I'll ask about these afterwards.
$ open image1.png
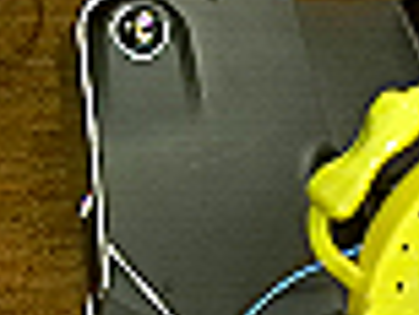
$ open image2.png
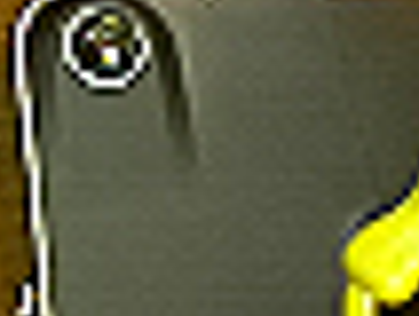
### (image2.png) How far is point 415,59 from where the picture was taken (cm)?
59.7

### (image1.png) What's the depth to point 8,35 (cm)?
59.9

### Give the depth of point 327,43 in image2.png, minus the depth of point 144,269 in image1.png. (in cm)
11.1

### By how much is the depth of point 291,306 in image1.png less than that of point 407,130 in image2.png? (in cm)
12.7

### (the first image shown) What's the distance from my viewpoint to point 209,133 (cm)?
46.8

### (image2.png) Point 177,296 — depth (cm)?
43.6

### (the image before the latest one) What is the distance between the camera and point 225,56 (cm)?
49.6

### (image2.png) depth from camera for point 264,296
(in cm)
44.3

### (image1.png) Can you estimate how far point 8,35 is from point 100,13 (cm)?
17.3

